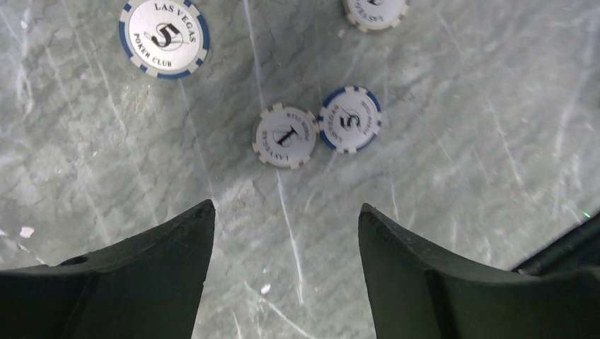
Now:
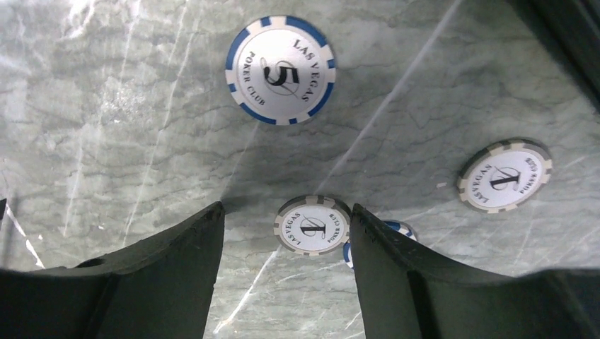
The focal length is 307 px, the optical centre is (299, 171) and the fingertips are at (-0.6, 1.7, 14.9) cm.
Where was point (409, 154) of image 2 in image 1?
[296, 27]
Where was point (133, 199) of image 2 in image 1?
[148, 212]
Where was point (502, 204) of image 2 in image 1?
[395, 11]
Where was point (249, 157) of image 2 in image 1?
[196, 115]
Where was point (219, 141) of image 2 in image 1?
[168, 117]
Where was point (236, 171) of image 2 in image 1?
[197, 133]
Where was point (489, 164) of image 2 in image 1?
out of view
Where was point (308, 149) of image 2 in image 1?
[228, 77]
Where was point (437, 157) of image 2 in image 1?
[317, 15]
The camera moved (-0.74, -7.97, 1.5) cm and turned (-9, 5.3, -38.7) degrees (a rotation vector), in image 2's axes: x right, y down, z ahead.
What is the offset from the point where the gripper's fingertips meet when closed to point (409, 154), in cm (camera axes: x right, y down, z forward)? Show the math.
Same point in image 1: (296, 27)
Lens distortion: small
Corrected for the turn = (296, 27) rotated by (9, -5.3, 38.7) degrees = (383, -8)
Shift in y = -8 - 154 = -162 px
Pixels from centre = -8 - 171 = -179 px
Depth = (focal length · move down - pixels from centre · move ahead) / shift = (307 · (-7.97) - (-179) · 1.5) / (-162) = (-2446.79 - (-268.5)) / (-162) = -2178.29 / (-162) = 13.4 cm
Right of the camera = (x - centre x) · depth / focal length = (409 - 299) · 13.4 / 307 = 4.8 cm
Down from the camera = (y - centre y) · depth / focal length = (154 - 171) · 13.4 / 307 = -0.7 cm
From the fingertips = (right, down, depth) - fingertips = (4.8, -0.7, 13.4) - (-0.6, 1.7, 14.9) = (5.4, -2.4, -1.5) cm
Would the fingertips close on that exact spot? no
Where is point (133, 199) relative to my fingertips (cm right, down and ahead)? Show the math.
Same point in image 1: (148, 212)
Lens distortion: small
Corrected for the turn = (148, 212) rotated by (9, -5.3, 38.7) degrees = (134, 48)
Shift in y = 48 - 199 = -151 px
Pixels from centre = 48 - 171 = -123 px
Depth = (focal length · move down - pixels from centre · move ahead) / shift = (307 · (-7.97) - (-123) · 1.5) / (-151) = (-2446.79 - (-184.5)) / (-151) = -2262.29 / (-151) = 15.0 cm
Right of the camera = (x - centre x) · depth / focal length = (133 - 299) · 15.0 / 307 = -8.1 cm
Down from the camera = (y - centre y) · depth / focal length = (199 - 171) · 15.0 / 307 = 1.4 cm
From the fingertips = (right, down, depth) - fingertips = (-8.1, 1.4, 15.0) - (-0.6, 1.7, 14.9) = (-7.5, -0.3, 0.1) cm
Would the fingertips close on that exact spot? no
